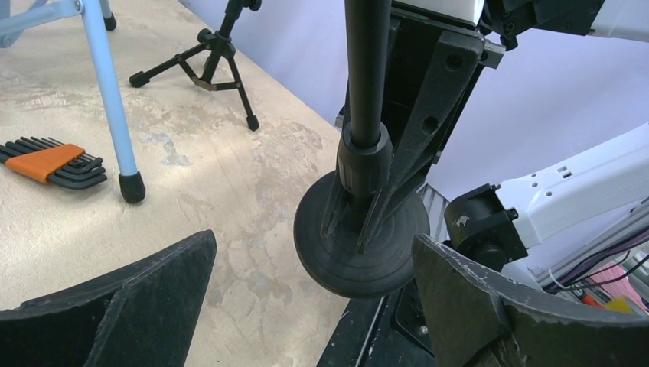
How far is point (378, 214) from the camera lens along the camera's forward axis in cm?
18.5

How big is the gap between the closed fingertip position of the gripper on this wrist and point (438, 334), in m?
0.06

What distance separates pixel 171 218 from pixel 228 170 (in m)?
0.11

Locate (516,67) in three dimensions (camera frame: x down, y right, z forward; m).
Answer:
(-0.198, 0.317, 0.554)

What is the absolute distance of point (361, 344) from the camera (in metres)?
0.33

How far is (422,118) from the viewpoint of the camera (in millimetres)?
174

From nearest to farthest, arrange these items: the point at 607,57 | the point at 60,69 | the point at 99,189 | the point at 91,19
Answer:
the point at 91,19 → the point at 99,189 → the point at 60,69 → the point at 607,57

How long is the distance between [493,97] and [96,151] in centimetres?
59.7

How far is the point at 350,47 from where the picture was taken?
88mm

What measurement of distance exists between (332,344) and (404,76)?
0.25 m

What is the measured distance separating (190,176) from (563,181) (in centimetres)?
38.8

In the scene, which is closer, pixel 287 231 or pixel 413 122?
pixel 413 122

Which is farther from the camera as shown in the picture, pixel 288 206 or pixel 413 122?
pixel 288 206

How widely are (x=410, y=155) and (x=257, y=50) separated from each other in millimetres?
656

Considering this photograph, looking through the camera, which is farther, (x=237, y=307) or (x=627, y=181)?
(x=627, y=181)

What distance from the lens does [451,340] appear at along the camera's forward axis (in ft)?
0.33

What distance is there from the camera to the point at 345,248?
239mm

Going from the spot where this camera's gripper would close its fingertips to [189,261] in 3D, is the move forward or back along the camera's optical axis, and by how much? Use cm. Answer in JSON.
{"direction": "back", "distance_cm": 2.9}

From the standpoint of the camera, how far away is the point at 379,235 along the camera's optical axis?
24.1 cm

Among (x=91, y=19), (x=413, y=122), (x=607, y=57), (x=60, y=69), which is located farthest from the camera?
(x=607, y=57)

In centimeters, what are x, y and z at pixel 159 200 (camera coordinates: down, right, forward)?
(1.5, -16.3, 31.7)

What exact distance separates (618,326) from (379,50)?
7.5 cm

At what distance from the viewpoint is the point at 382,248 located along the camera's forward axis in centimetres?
24.0

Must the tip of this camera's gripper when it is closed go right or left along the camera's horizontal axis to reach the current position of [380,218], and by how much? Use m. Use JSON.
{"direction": "right", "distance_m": 0.037}

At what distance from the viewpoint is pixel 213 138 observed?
43.0cm

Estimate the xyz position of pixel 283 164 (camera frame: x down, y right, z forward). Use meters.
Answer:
(-0.029, -0.065, 0.475)

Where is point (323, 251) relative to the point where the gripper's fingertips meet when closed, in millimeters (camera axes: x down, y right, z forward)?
(25, 3, 95)
